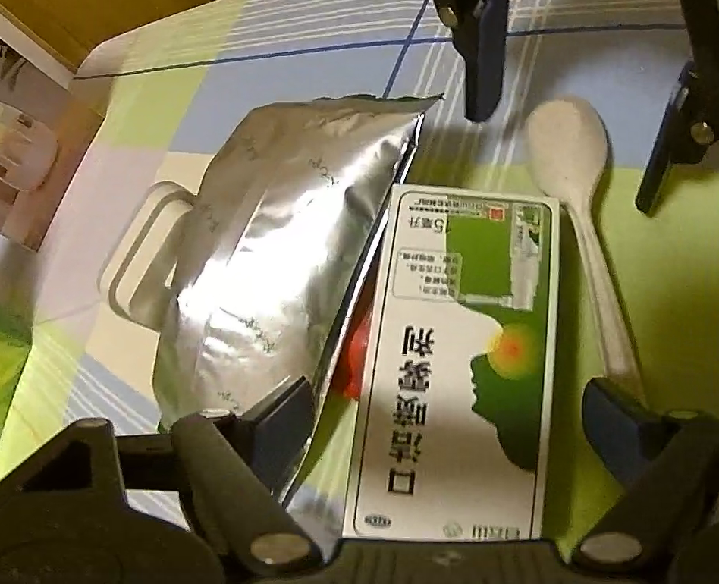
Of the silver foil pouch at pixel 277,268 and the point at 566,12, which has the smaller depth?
The silver foil pouch at pixel 277,268.
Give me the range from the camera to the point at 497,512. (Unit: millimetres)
133 mm.
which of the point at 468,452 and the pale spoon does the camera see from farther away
The pale spoon.
